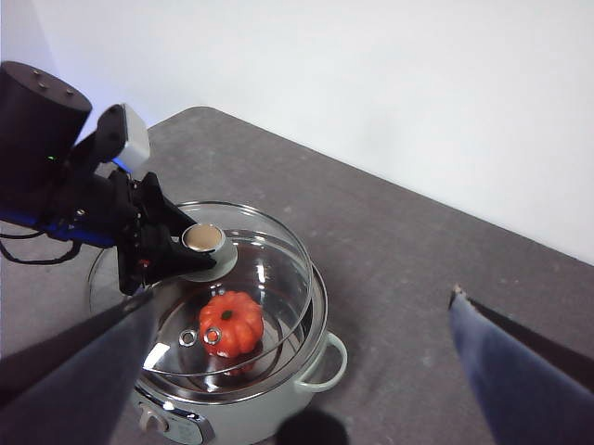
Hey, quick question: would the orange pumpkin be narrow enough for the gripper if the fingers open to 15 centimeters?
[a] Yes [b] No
a
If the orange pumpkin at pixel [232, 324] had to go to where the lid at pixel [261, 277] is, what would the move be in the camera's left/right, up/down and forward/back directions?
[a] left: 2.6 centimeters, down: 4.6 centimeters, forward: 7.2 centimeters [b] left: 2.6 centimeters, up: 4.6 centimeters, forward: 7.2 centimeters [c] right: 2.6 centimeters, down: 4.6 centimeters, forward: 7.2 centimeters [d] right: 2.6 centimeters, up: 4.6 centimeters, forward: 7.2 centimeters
d
